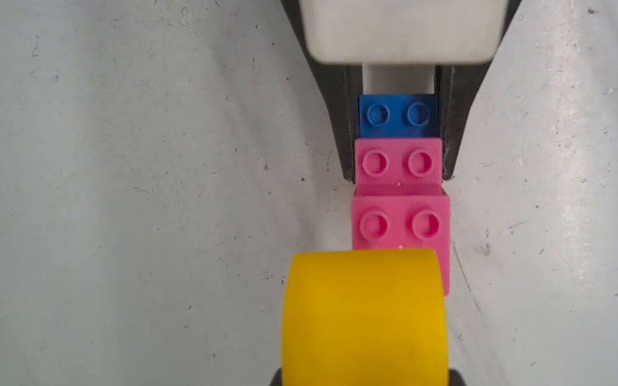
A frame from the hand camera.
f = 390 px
What's the z-distance of point (379, 141) from the camera in cm? Digits only.

14.0

What's the z-distance of point (533, 71) from the camera in cm? Digits only.

17.0

What's the z-distance of point (91, 158) from the camera in cm? Digits only.

22.8

What's the z-distance of point (251, 188) from the camera in cm? Digits only.

21.0

What's the z-distance of point (101, 275) from the camera in cm? Digits only.

23.6

